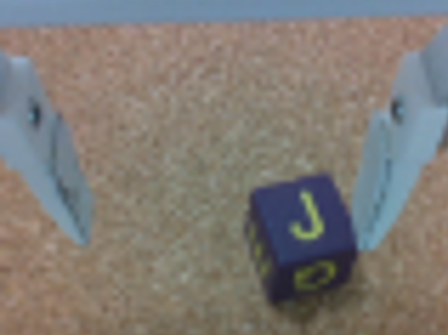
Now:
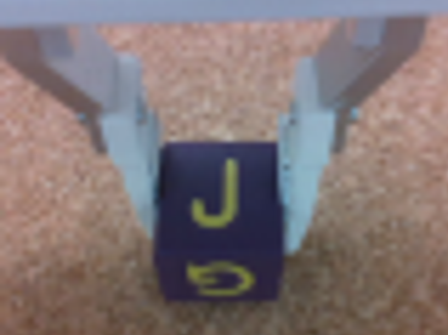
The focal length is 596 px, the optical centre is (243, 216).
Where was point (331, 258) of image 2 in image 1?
[400, 251]
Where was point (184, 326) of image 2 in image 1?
[302, 309]
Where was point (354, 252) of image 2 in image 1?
[417, 246]
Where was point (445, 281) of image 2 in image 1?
out of view
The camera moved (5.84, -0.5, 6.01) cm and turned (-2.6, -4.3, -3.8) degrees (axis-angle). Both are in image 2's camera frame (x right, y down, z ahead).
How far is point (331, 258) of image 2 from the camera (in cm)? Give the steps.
In image 1: (400, 251)
Lens distortion: small
With the camera's turn undone = (400, 251) rotated by (2.6, 4.3, 3.8) degrees = (447, 236)
Disparity in x = 447 - 331 = 116 px
Pixels from centre = 447 - 243 = 204 px
Depth = (focal length * move right - pixels from centre * move ahead) / disparity = (596 * 5.84 - 204 * 6.01) / 116 = (3480.64 - 1226.04) / 116 = 2254.6 / 116 = 19.4 cm
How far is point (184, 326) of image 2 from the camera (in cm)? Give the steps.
In image 1: (302, 309)
Lens distortion: small
With the camera's turn undone = (302, 309) rotated by (2.6, 4.3, 3.8) degrees = (342, 287)
Disparity in x = 342 - 184 = 158 px
Pixels from centre = 342 - 243 = 99 px
Depth = (focal length * move right - pixels from centre * move ahead) / disparity = (596 * 5.84 - 99 * 6.01) / 158 = (3480.64 - 594.99) / 158 = 2885.65 / 158 = 18.3 cm
